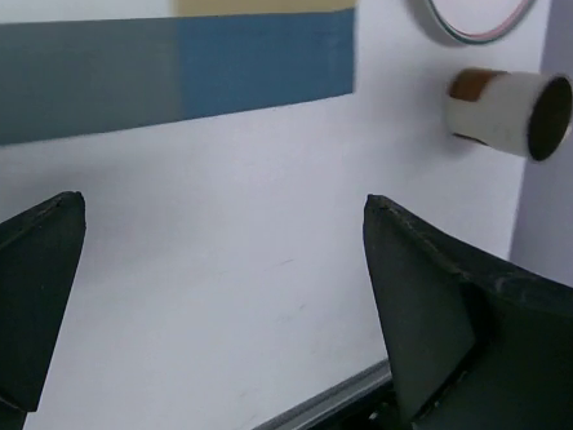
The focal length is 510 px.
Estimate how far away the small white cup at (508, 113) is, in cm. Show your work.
Real span ≈ 6.7 cm
Edges: (505, 152), (512, 73)
Span in the image = sqrt((512 - 505)^2 + (152 - 73)^2) = 79 px
Depth = focal length * real span / span in the image = 510 * 6.7 / 79 = 43.3 cm
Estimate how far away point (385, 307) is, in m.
0.125
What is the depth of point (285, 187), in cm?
39.0
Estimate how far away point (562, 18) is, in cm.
55.7
